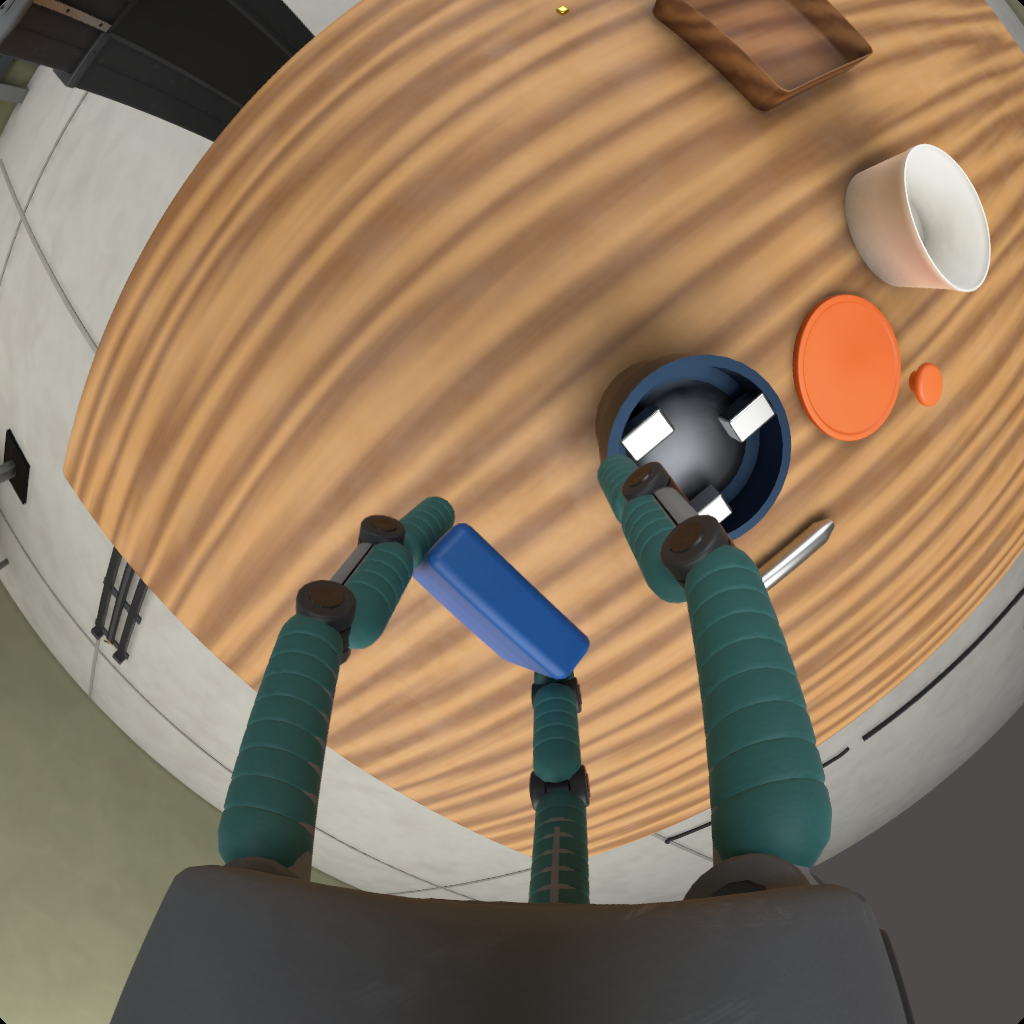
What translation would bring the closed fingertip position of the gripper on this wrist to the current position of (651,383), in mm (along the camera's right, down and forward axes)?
(63, -81, 39)

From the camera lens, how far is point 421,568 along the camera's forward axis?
0.474ft

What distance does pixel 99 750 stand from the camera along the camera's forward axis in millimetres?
1828

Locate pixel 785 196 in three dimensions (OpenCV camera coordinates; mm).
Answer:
(213, -245, 226)

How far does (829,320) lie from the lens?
0.837ft

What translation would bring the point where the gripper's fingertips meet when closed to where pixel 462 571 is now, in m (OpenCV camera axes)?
(-0.022, 0.001, -0.040)

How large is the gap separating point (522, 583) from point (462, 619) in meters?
0.05

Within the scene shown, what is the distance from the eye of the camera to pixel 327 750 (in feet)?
5.76

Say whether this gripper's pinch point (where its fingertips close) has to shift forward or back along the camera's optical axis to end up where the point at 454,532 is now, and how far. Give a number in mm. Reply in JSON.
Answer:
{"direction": "back", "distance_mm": 37}

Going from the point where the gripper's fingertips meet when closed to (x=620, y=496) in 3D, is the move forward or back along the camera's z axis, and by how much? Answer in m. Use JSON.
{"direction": "back", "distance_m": 0.037}

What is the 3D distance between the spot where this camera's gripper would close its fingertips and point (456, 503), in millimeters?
182

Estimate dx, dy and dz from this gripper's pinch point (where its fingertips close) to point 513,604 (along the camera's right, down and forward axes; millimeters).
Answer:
(-7, 12, -37)

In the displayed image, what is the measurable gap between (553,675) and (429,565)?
52mm

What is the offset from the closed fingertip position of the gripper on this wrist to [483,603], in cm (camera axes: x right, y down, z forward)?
(-1.6, 1.1, -3.9)

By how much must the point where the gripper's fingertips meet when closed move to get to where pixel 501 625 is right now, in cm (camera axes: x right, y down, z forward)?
(-1.1, 1.8, -3.8)

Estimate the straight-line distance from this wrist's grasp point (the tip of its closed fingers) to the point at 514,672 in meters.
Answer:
0.28

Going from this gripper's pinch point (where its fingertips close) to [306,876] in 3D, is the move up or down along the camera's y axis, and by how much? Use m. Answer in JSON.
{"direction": "down", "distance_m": 0.038}

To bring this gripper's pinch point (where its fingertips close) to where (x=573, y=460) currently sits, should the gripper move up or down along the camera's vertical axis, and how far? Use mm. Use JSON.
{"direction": "up", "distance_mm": 55}

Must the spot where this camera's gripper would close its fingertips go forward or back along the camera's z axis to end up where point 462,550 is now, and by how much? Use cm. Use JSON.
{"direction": "back", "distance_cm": 3.8}
